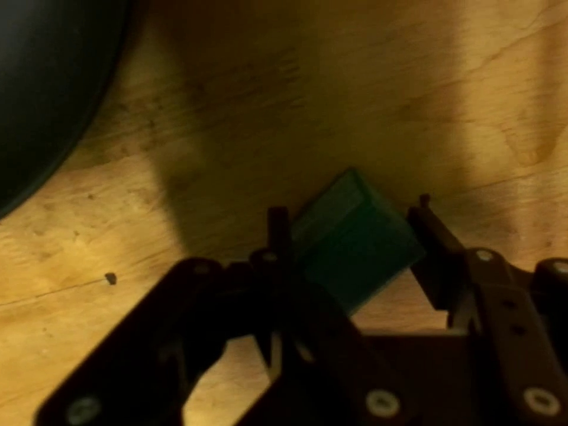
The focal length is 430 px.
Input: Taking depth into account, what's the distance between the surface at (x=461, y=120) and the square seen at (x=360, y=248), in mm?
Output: 68
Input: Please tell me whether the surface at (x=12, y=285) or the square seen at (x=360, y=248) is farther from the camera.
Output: surface at (x=12, y=285)
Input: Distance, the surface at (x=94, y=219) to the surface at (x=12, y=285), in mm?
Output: 51
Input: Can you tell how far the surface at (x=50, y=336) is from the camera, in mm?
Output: 199
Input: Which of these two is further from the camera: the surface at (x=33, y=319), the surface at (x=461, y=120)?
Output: surface at (x=33, y=319)
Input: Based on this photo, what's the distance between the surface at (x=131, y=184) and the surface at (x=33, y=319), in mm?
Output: 83
